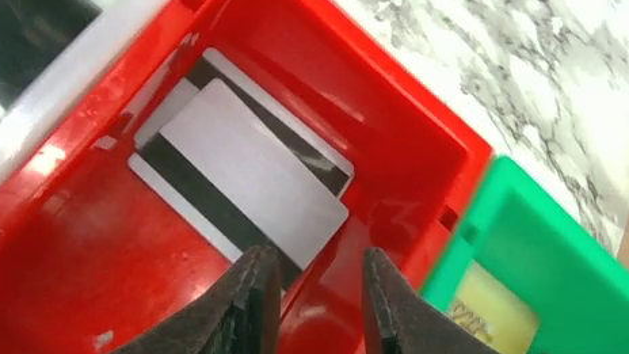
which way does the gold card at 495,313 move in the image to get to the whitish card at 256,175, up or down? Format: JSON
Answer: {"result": "up"}
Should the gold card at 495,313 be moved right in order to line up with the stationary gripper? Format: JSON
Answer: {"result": false}
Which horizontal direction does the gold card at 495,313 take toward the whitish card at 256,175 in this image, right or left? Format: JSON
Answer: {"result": "left"}
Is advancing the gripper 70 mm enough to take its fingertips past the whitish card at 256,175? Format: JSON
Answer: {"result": false}
